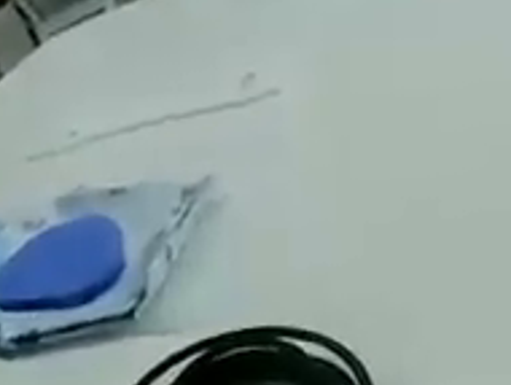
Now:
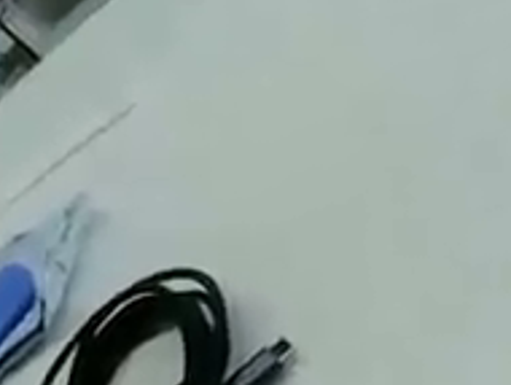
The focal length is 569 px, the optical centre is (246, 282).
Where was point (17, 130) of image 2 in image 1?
[129, 54]
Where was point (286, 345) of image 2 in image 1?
out of view
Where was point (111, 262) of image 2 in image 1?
[228, 272]
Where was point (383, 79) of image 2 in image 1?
out of view
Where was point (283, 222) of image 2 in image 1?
[444, 327]
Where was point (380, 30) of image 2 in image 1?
out of view
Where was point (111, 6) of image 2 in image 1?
out of view
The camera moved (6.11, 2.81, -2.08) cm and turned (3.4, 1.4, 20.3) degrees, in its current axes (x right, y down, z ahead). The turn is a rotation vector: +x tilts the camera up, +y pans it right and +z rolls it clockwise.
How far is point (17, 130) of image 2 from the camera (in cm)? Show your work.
Same point in image 1: (129, 54)
Lens distortion: too large to triangulate
Estimated depth ≈ 73.7 cm
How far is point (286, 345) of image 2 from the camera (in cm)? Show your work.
Same point in image 1: out of view, so can't triangulate
Estimated depth ≈ 18.8 cm
